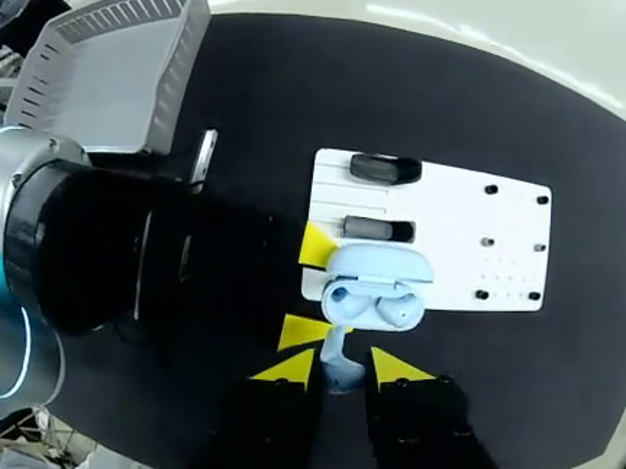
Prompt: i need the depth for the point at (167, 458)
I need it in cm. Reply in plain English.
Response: I'd estimate 31.8 centimeters.

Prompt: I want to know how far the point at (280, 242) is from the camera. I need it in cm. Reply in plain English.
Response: Roughly 31.8 centimeters from the viewpoint.

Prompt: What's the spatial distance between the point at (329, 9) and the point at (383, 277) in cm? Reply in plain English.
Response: Approximately 37.1 centimeters.

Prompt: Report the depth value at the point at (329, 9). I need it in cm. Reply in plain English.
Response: Around 32.4 centimeters.

